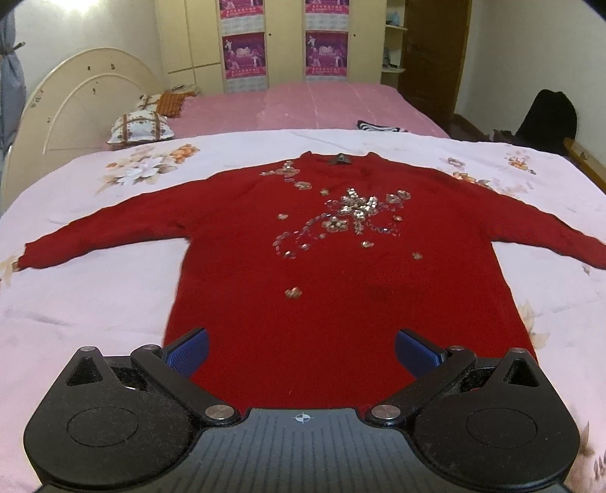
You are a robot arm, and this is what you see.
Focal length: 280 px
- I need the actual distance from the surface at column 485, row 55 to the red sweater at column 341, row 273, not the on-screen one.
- approximately 3489 millimetres
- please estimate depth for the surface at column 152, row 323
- approximately 281 millimetres
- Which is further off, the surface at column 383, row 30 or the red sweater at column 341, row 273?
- the surface at column 383, row 30
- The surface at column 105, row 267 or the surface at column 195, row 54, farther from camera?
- the surface at column 195, row 54
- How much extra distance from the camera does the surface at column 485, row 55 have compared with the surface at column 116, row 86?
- approximately 693 millimetres
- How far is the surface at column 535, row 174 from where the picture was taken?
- approximately 513 millimetres
